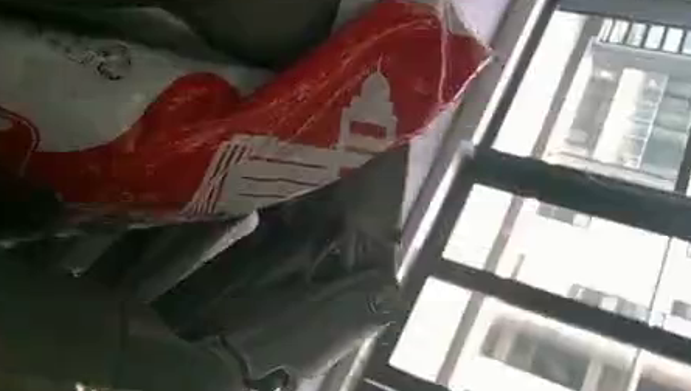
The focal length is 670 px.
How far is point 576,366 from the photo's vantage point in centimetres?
268.1

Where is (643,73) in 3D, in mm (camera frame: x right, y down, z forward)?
(1404, -576, 3138)

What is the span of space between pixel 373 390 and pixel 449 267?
0.62 metres

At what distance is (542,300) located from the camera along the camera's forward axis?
2809 mm

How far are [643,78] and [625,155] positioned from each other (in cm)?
42.4

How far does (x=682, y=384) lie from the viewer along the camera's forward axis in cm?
256.0

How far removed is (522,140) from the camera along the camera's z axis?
313.0 cm

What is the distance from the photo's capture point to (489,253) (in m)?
2.98

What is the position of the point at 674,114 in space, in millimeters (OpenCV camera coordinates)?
(1482, -369, 3010)

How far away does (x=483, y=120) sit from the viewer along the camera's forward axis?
3.00 metres

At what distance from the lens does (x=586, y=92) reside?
125.58 inches

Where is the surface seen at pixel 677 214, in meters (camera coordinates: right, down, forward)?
(1.371, 0.078, 2.782)

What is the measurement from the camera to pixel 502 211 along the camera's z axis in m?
3.05

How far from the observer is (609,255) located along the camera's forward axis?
9.398 ft

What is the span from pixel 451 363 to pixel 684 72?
171.6 centimetres
